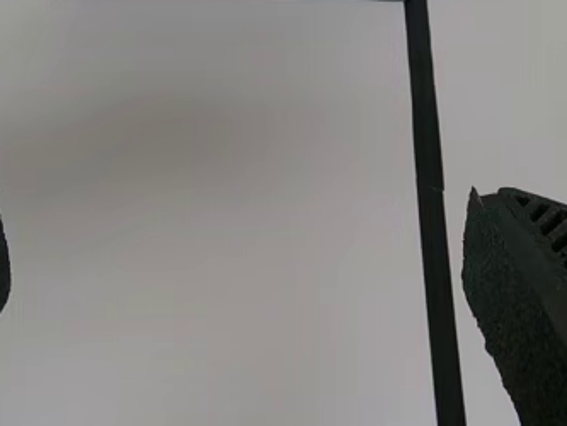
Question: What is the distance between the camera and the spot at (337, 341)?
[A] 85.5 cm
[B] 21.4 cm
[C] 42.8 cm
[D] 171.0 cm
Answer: [C]

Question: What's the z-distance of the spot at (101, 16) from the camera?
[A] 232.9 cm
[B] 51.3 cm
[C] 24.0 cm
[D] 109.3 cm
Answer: [B]

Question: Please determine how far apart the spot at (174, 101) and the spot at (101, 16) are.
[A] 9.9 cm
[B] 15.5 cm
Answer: [A]

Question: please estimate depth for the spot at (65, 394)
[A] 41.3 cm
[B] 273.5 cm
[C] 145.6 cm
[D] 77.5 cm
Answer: [A]

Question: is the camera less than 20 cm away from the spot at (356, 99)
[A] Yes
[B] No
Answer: [B]

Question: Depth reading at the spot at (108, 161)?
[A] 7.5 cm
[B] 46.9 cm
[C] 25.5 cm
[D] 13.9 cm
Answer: [B]

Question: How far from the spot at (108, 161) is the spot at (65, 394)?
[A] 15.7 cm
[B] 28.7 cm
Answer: [A]

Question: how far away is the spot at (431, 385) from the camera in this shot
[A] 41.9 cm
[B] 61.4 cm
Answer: [A]

